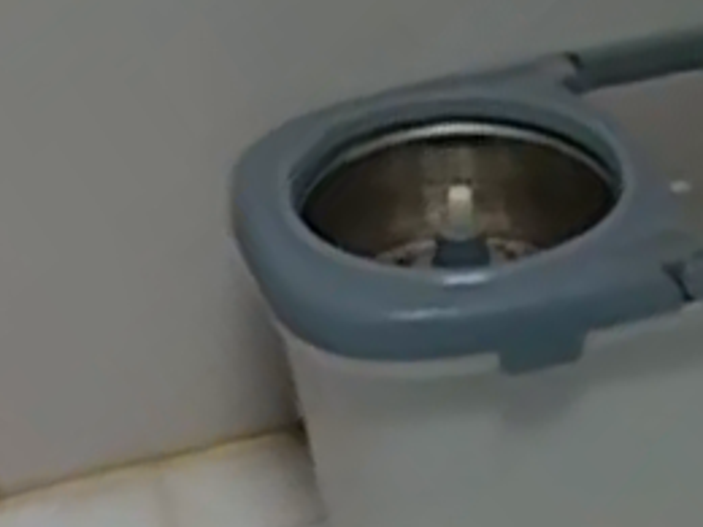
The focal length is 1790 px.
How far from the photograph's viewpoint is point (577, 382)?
3.215ft

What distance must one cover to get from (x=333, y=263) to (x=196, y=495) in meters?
0.264

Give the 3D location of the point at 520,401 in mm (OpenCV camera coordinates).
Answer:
(93, 76, 980)

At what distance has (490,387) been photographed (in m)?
0.971

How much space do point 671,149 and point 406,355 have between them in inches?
11.98

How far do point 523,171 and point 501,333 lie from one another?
174mm

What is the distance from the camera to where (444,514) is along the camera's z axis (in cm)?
105.1

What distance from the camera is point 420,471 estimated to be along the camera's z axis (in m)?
1.025

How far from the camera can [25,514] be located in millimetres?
1201

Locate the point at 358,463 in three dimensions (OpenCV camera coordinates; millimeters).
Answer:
(4, 120, 1078)

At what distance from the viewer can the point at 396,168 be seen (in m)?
1.156

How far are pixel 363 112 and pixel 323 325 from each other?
0.151 m

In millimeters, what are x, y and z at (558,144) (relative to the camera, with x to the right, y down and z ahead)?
(123, -71, 1060)

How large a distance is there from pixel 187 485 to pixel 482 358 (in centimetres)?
31.3

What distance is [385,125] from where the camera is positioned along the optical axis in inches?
42.03

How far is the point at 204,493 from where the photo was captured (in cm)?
118.9

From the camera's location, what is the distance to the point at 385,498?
105.8cm

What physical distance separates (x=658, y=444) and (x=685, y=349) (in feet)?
0.328
